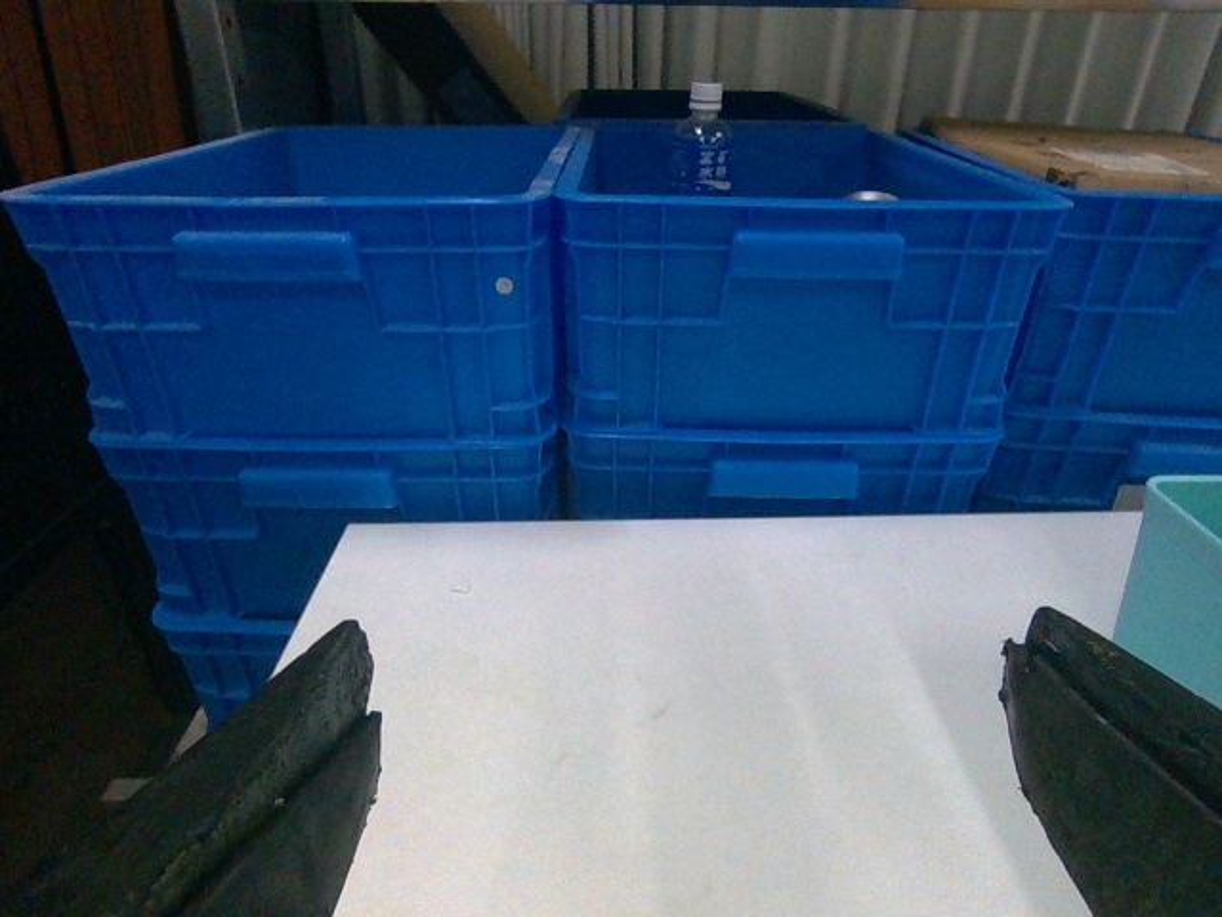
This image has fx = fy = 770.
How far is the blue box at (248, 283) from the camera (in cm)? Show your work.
Actual size ≈ 29.9 cm
Endpoints: (52, 283), (550, 283)
Size in pixels = 550 - 52 = 498 px
Distance = focal length * actual size / size in pixels = 770 * 29.9 / 498 = 46.2 cm
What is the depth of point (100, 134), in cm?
76.0
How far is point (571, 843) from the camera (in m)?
0.33
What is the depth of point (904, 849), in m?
0.32
